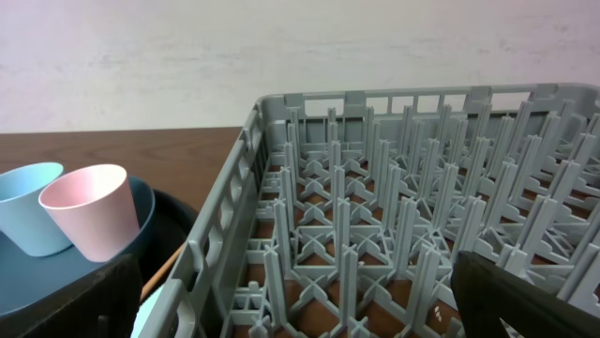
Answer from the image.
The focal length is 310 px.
I need the actual distance from the point at (490, 291) to the point at (362, 227), not the on-screen one. Use cm.
25.0 centimeters
what is distance of the point at (362, 227) to the camera
Use cm.
32.4 centimeters
Which one's nearer, the point at (491, 292) or the point at (501, 152)?
the point at (491, 292)
